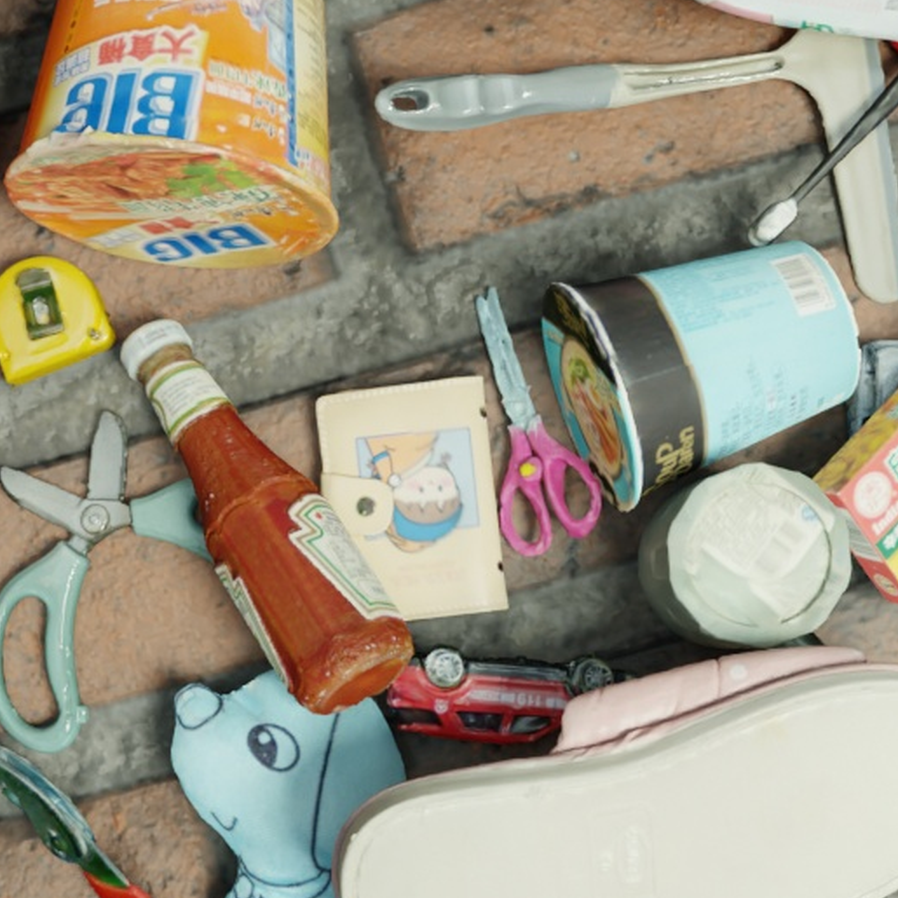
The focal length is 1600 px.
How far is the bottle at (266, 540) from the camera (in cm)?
74.2
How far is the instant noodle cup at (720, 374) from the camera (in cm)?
73.7
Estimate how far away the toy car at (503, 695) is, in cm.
75.2
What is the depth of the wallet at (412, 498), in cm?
77.5
